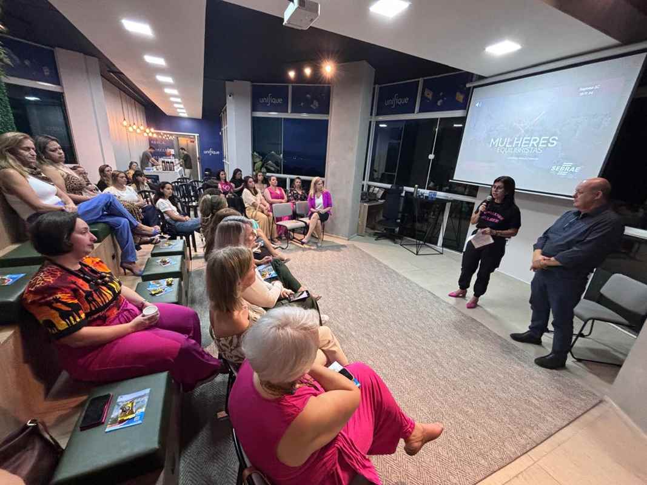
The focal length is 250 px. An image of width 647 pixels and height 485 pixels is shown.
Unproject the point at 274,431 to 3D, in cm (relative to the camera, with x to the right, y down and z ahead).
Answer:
(-15, 58, 77)

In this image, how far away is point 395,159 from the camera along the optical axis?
5.78 metres

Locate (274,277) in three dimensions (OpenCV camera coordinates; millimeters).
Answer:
(-452, 325, 2354)

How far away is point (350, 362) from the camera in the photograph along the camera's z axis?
6.99ft

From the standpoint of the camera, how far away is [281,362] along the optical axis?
795 mm

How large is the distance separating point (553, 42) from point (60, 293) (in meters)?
4.59

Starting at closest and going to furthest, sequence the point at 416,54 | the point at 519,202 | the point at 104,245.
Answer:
the point at 104,245, the point at 416,54, the point at 519,202

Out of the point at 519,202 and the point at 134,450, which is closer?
the point at 134,450

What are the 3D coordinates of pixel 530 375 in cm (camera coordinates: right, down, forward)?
(175, 112, 213)

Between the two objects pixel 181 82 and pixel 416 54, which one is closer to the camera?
pixel 416 54

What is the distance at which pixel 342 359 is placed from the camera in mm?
1565

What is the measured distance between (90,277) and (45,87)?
6.94 meters

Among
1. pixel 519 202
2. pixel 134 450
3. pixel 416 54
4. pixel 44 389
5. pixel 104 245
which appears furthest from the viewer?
pixel 519 202

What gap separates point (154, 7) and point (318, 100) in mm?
3829

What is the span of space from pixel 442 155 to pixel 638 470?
182 inches

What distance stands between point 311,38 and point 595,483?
17.1ft

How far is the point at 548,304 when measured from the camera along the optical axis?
2.34m

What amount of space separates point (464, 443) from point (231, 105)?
25.0 ft

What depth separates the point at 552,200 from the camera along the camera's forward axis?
3521 mm

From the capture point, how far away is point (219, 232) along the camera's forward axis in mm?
1918

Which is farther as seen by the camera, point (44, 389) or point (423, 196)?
point (423, 196)

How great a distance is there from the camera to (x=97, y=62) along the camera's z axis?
5.77 meters

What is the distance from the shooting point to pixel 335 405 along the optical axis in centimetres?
87
